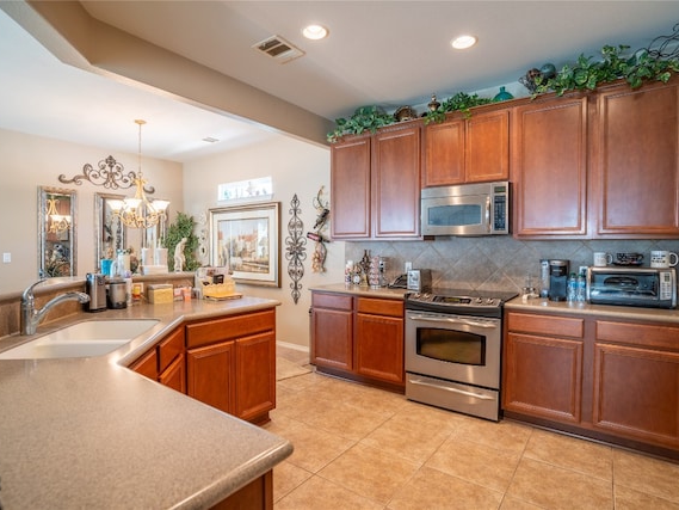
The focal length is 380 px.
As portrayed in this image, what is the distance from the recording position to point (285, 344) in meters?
5.14

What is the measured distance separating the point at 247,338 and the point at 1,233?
13.2ft

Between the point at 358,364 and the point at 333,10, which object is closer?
the point at 333,10

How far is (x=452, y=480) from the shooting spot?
7.23 ft

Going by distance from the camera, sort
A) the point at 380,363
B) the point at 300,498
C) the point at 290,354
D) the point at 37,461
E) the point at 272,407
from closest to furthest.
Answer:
the point at 37,461
the point at 300,498
the point at 272,407
the point at 380,363
the point at 290,354

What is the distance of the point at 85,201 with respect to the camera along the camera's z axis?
5342mm

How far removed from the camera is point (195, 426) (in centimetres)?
94

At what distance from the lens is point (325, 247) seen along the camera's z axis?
470 cm

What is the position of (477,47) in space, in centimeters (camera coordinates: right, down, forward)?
(98, -147, 274)

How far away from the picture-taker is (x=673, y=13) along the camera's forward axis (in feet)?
7.82

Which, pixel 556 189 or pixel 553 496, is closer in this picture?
pixel 553 496

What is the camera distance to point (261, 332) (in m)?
2.83

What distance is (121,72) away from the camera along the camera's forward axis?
2.40 m

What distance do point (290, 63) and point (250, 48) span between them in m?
0.36

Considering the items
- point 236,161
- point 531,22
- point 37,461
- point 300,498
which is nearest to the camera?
point 37,461

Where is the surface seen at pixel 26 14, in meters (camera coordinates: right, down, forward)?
(-1.47, -1.13, 1.74)

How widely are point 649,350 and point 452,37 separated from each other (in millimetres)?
2367

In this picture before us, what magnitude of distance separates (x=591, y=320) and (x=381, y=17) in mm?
2382

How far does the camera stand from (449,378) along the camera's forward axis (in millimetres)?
3125

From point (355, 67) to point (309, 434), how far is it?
278cm

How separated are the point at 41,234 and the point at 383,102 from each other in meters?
4.65

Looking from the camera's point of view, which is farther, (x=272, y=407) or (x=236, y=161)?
(x=236, y=161)

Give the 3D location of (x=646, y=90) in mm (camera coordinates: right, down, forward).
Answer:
(2036, -1095, 2618)
